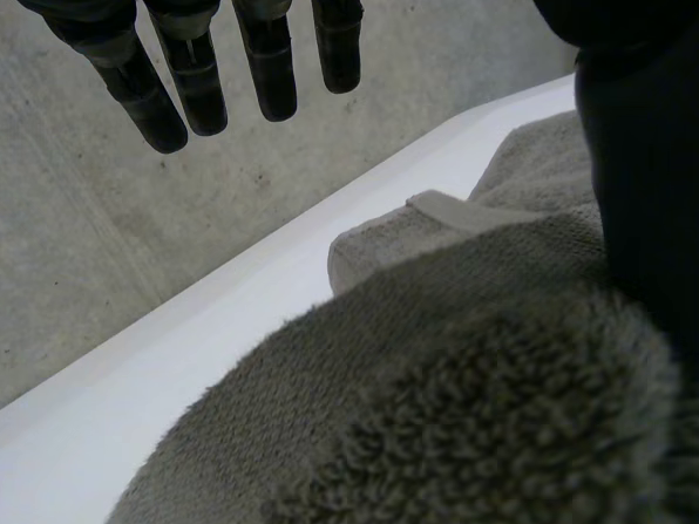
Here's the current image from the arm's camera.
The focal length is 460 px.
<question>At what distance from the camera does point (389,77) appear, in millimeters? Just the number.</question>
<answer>802</answer>
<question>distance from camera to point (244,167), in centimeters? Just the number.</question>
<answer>65.2</answer>
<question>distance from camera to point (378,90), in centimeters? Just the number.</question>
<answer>78.8</answer>
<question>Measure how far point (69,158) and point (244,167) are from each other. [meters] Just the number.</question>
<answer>0.215</answer>
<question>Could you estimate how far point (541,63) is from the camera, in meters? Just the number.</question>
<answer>1.061</answer>
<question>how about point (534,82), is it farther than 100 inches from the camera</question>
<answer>no</answer>
